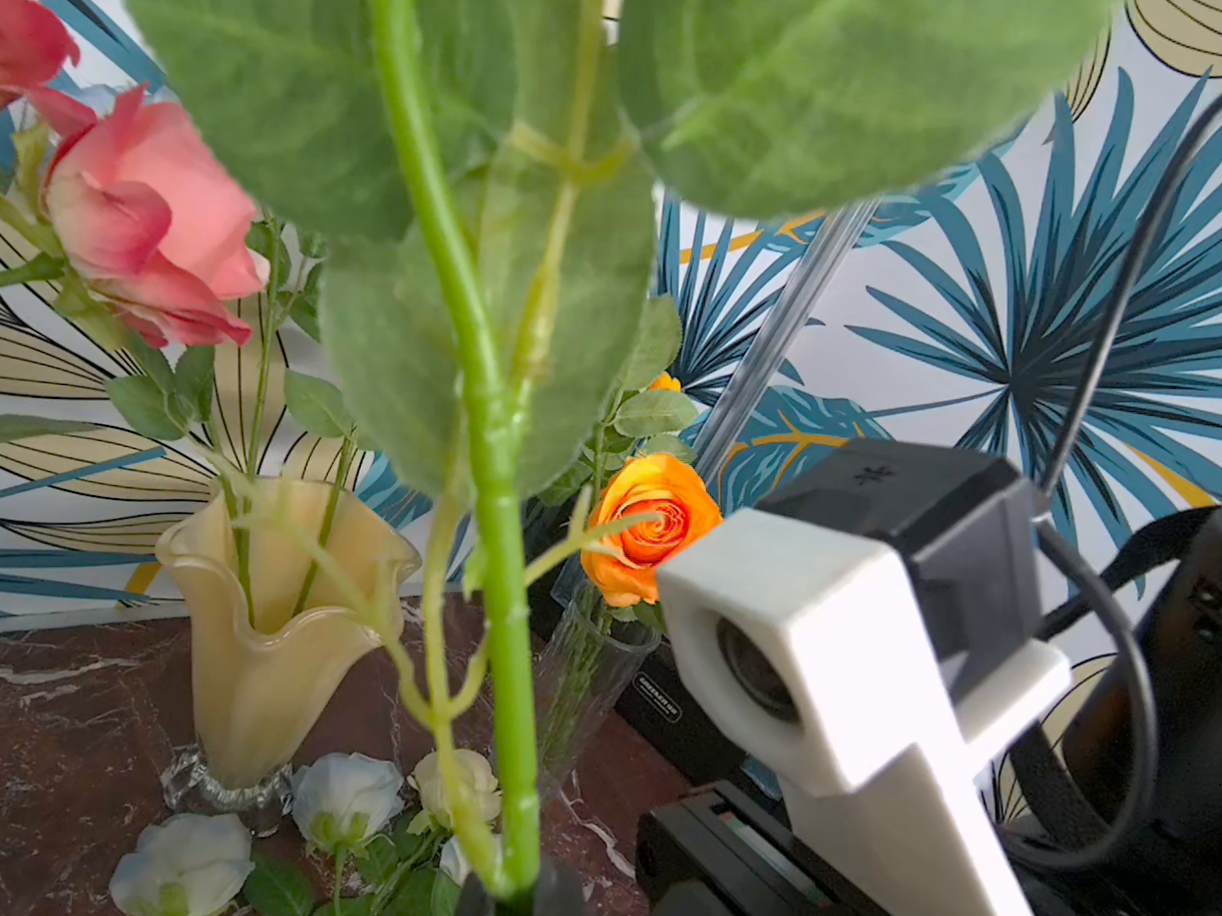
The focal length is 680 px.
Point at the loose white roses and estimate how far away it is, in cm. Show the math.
Position in the image: (179, 866)
Edge pixels: (140, 837), (232, 899)
Span in the image = √((232 − 140)² + (899 − 837)²) = 111 px
Actual span ≈ 6.8 cm
Depth = focal length × actual span ÷ span in the image = 680 × 6.8 ÷ 111 = 41.7 cm
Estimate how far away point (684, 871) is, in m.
0.15
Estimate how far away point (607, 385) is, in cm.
7.8
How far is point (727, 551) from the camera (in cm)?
10.8
